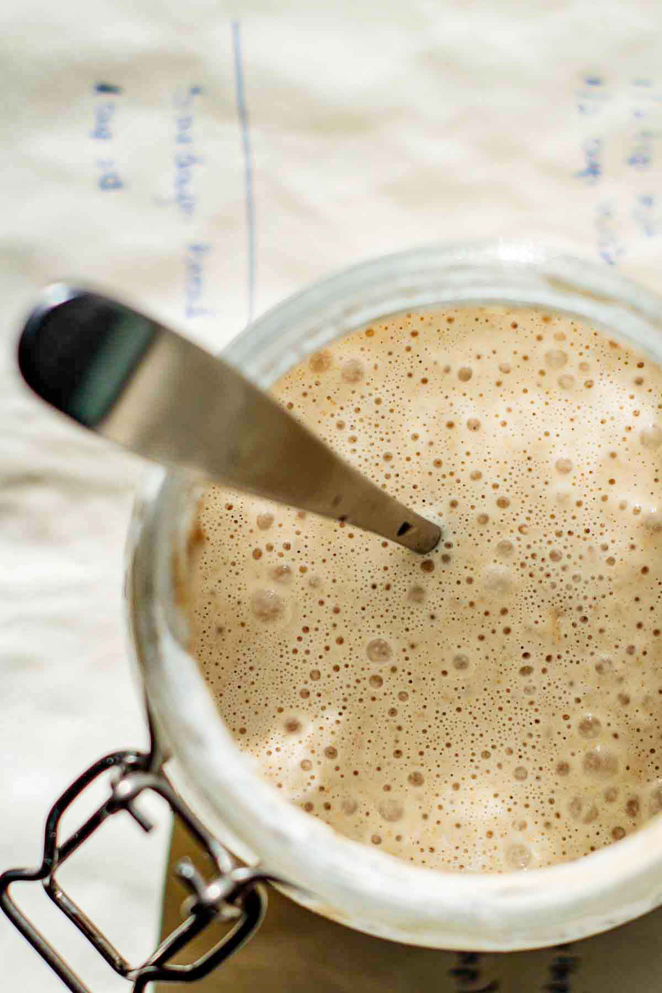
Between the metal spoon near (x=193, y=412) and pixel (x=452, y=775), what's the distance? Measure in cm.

13 centimetres

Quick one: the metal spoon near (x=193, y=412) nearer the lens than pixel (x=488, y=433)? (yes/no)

yes

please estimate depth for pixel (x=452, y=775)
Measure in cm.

Roughly 33 centimetres from the viewpoint.

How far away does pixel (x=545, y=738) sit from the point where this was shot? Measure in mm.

Close to 329 millimetres.

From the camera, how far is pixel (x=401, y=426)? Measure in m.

It's roughly 0.34 metres from the lens.

